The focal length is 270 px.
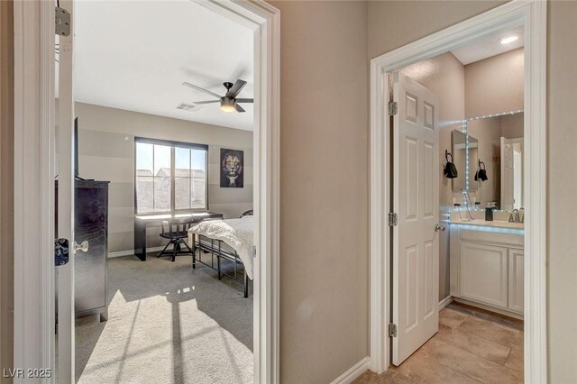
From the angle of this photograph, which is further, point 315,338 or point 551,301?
point 315,338

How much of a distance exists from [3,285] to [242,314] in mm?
2293

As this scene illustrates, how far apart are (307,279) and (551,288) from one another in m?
1.16

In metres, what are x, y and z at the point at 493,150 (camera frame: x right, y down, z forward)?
(2.33, -0.48, 3.06)

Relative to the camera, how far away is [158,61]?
3174mm

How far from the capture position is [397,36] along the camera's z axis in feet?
5.95

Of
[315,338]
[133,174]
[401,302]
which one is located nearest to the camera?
[315,338]

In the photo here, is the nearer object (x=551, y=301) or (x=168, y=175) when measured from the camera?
(x=551, y=301)

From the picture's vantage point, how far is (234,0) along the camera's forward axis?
1.23 m

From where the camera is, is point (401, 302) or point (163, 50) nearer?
point (401, 302)

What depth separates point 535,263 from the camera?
1270 millimetres

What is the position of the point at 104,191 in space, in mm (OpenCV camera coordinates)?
(-1666, -4, 2436)

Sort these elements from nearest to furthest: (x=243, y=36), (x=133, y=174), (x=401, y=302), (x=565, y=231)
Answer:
(x=565, y=231) → (x=401, y=302) → (x=243, y=36) → (x=133, y=174)

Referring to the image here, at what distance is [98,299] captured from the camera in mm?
2580

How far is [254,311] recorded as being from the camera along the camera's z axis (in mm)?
1443

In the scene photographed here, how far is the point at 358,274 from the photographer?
1923mm

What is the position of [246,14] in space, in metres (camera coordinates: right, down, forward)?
(-0.20, -0.86, 1.31)

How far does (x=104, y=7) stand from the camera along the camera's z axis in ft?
7.27

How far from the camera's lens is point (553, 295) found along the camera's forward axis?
1.24m

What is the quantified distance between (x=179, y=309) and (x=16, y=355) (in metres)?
2.27

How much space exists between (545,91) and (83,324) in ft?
12.5

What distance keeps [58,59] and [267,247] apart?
1.09 metres

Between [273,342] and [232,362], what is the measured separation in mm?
921
